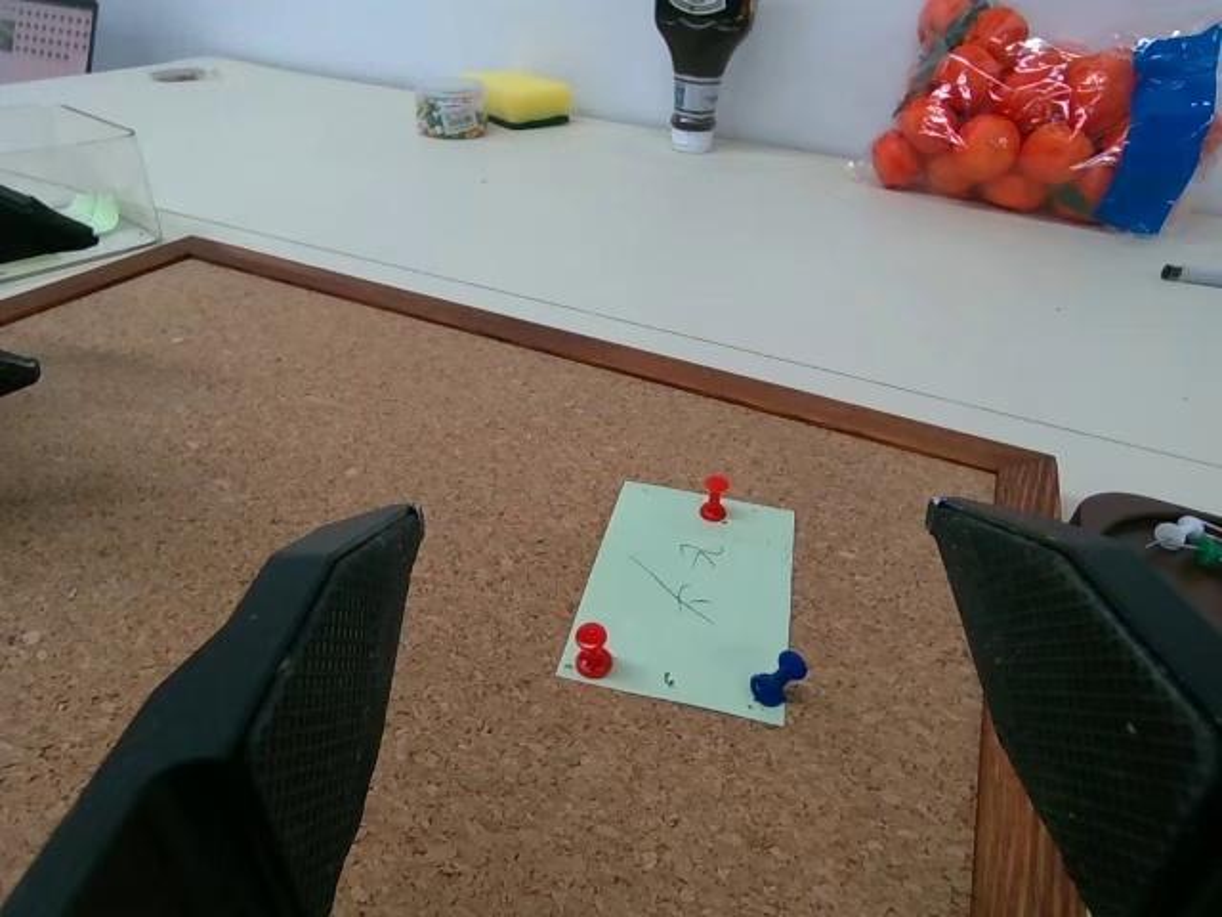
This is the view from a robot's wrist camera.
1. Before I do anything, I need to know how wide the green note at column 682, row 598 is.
5.1 cm
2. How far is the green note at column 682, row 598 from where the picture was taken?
18.7 cm
